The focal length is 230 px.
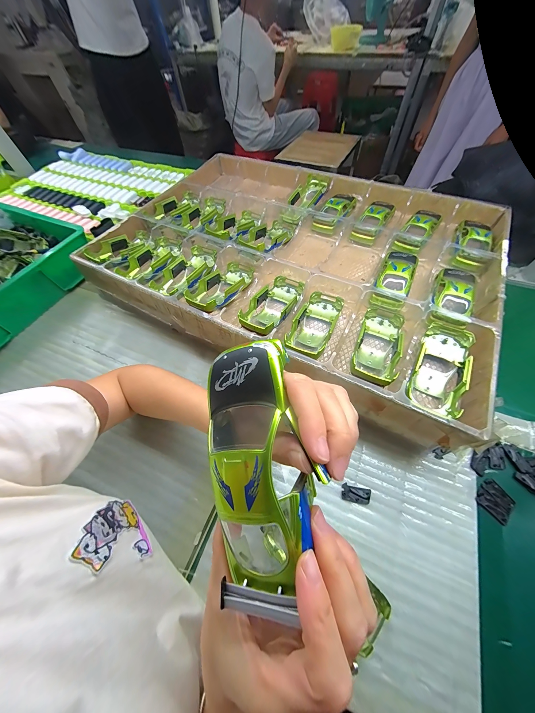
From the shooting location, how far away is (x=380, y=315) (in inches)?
13.29

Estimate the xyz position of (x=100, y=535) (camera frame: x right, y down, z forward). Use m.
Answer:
(-0.136, 0.146, 0.185)

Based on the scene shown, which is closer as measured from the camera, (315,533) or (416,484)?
(315,533)

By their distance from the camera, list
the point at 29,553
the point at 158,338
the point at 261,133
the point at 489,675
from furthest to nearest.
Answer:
the point at 261,133 → the point at 158,338 → the point at 489,675 → the point at 29,553

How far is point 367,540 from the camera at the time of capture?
255mm

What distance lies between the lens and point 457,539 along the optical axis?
0.252 meters

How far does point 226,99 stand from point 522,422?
6.913 ft

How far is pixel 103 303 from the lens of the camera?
474mm

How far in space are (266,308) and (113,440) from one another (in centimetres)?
29.8

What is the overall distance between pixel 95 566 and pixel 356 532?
0.826ft

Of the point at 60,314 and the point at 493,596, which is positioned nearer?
the point at 493,596

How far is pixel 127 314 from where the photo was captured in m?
0.455

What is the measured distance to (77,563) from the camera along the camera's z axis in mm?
163

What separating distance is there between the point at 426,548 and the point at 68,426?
39.0cm

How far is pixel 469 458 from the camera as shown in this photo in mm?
291

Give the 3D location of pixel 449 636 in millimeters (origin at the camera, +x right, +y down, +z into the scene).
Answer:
(173, 267, 215)

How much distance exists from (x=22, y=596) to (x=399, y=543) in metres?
0.322

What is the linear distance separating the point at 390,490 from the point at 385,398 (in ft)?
0.418

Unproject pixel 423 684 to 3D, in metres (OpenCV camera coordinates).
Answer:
(0.139, 0.292, 0.202)

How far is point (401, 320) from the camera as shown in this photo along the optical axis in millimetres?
322

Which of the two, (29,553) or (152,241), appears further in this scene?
(152,241)

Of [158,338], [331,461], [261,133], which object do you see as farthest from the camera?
[261,133]

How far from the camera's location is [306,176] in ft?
1.651
